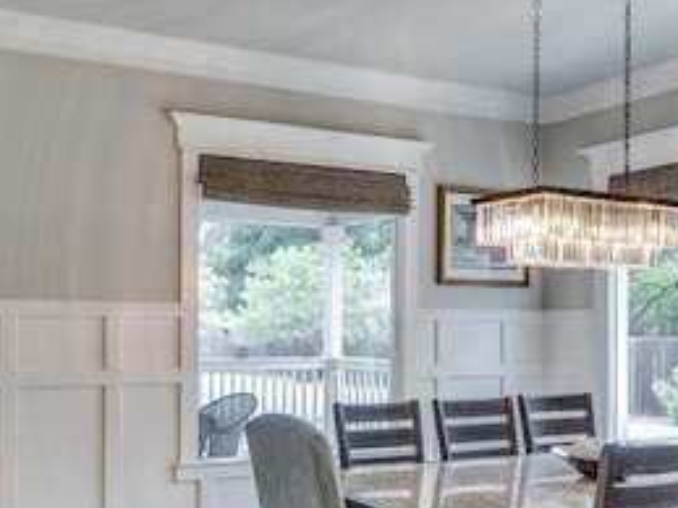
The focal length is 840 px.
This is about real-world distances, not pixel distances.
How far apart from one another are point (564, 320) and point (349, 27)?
257cm

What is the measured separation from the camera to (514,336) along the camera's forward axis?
5924mm

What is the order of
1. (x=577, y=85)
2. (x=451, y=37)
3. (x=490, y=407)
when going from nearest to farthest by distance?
(x=490, y=407)
(x=451, y=37)
(x=577, y=85)

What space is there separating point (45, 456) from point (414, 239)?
8.79ft

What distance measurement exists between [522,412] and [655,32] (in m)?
2.20

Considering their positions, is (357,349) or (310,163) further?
(357,349)

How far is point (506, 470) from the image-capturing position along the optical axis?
337 cm

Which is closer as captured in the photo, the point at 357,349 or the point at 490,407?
the point at 490,407

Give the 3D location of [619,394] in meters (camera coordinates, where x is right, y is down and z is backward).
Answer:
(1.69, 0.90, -5.63)

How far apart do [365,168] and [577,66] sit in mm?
1351

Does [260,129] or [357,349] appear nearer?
[260,129]

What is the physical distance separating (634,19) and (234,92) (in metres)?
2.04

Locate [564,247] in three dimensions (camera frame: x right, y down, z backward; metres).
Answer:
(0.81, -0.01, -3.43)

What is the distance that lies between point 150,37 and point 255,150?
85cm

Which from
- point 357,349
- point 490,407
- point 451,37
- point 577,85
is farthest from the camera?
point 357,349

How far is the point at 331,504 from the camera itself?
2479 millimetres

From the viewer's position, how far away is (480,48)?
501cm

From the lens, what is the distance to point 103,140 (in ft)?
14.3

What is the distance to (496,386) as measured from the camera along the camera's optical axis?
5.80 metres

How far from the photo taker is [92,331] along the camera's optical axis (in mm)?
4222

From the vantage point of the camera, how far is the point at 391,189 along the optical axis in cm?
535

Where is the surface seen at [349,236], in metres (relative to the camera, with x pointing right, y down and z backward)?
(0.05, -0.13, -7.19)

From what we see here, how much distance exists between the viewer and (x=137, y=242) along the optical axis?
4.42 metres
